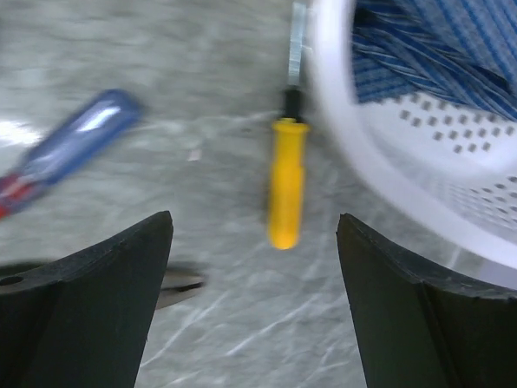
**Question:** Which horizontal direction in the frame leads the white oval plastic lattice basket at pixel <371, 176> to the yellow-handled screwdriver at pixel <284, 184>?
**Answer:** Left.

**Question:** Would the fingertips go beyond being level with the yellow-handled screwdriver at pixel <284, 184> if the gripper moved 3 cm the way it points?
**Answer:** No.

